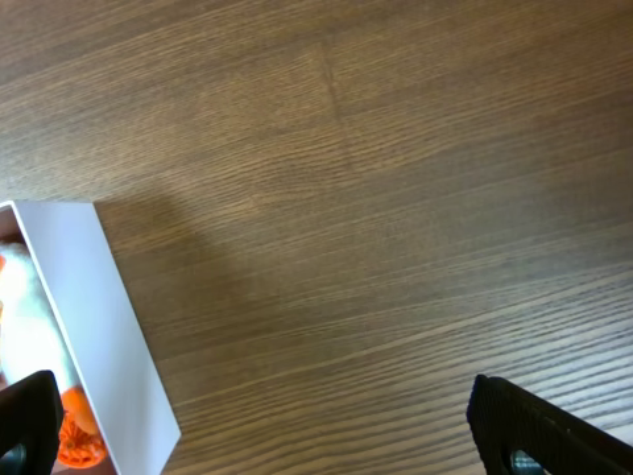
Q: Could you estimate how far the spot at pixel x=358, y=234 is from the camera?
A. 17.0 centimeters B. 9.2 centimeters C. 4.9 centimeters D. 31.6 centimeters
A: D
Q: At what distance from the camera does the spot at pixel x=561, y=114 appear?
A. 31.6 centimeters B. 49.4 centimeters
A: A
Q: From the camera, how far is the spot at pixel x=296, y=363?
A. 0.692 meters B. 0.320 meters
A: B
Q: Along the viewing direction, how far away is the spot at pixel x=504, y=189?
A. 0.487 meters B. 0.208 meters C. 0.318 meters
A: C
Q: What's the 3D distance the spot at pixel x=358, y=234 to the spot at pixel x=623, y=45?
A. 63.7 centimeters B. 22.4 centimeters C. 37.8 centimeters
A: B
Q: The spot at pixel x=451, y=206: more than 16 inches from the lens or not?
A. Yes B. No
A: B
